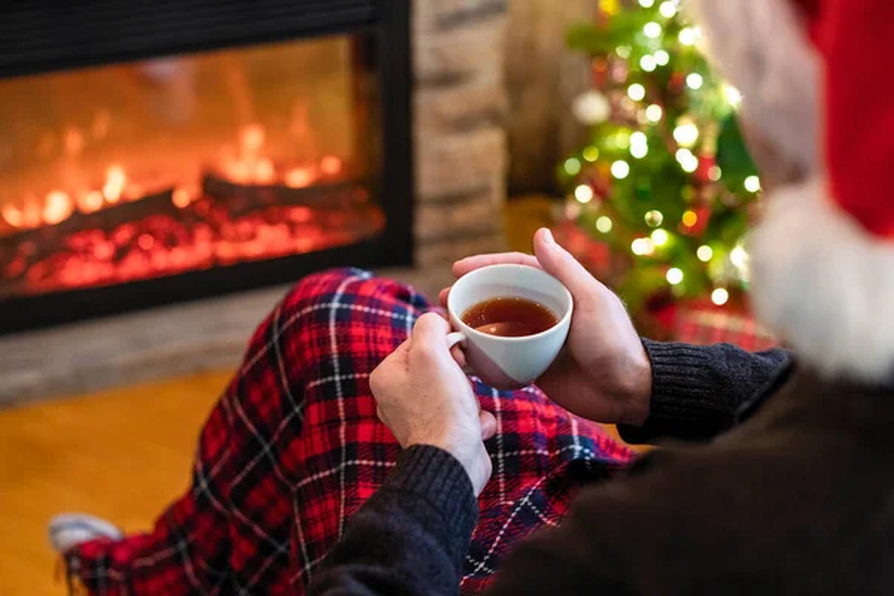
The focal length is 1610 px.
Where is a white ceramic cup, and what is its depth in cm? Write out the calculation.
Location: (508, 349)
Edge pixels: (507, 265), (511, 388)
Size in the image = √((511 − 507)² + (388 − 265)²) = 123 px
Physical size ≈ 9.0 cm
Depth = focal length × physical size / size in the image = 1610 × 9.0 / 123 = 117.8 cm
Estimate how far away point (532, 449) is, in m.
1.335
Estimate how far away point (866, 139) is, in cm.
85.8
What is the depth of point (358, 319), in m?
1.358
